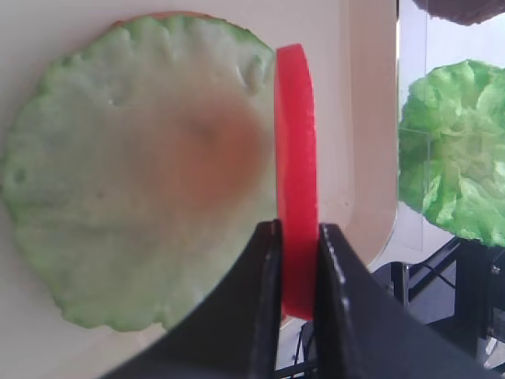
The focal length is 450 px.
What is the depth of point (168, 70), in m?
0.15
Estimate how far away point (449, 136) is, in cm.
28.1
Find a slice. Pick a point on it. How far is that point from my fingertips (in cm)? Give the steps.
Where the fingertips would meet: at (299, 242), depth ~ 12.1 cm
Slice: at (296, 158), depth ~ 9.6 cm
Ahead = object depth - fingertip depth = 9.6 - 12.1 = -2.5 cm
Right of the fingertips ~ -0.1 cm
Down from the fingertips ~ -2.4 cm
Straight-line distance = sqrt(ahead**2 + right**2 + down**2) = sqrt((-2.5)**2 + (-0.1)**2 + (-2.4)**2) = 3.5 cm
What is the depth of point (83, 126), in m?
0.14
